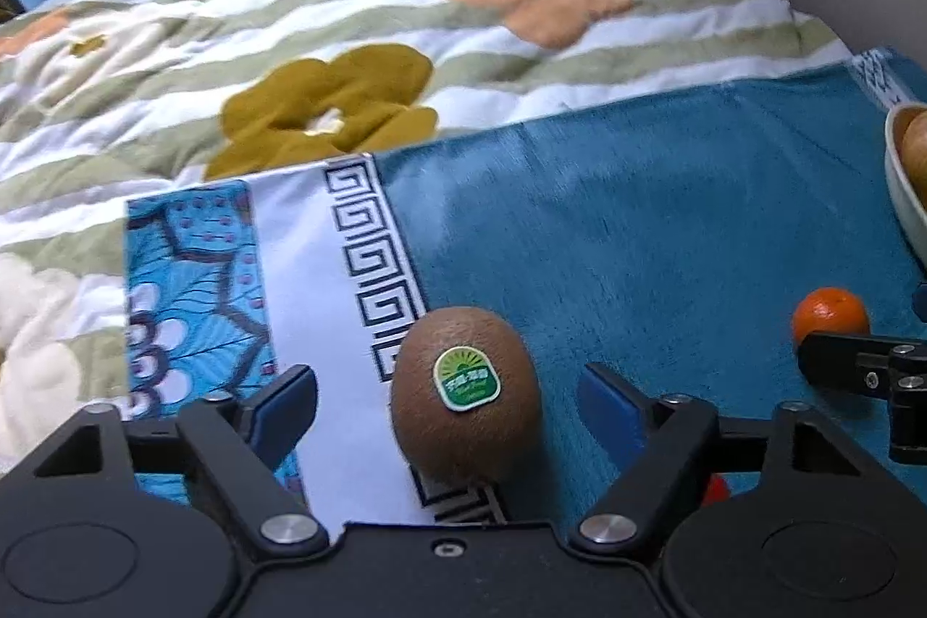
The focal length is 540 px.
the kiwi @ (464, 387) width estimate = 4.8 centimeters.
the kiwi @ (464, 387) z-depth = 16.0 centimeters.
